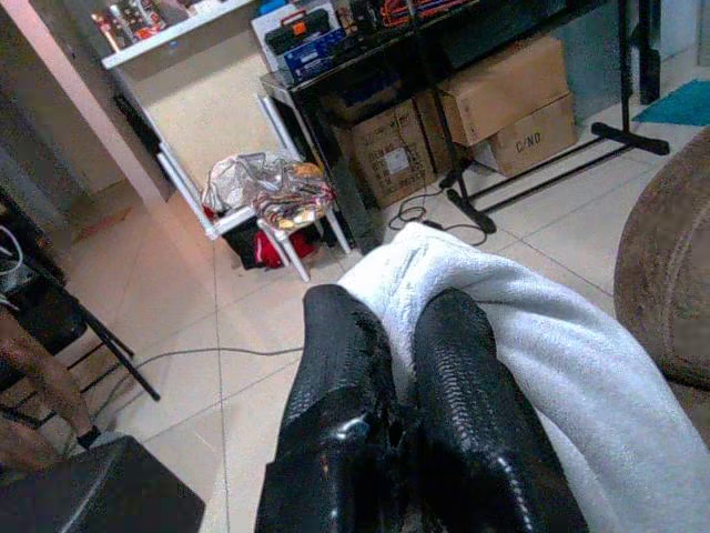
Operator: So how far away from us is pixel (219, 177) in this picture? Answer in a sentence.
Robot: The depth is 192 cm.
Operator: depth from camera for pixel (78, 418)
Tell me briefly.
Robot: Estimated at 138 cm.
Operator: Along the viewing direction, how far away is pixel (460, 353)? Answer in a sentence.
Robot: It's roughly 7 cm from the lens.
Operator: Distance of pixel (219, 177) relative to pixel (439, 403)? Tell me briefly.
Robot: Around 199 cm.
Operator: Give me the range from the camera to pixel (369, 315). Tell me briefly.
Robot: Roughly 8 cm.
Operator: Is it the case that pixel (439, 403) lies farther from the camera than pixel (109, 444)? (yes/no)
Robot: no
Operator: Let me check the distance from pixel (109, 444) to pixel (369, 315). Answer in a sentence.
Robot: I get 113 cm.
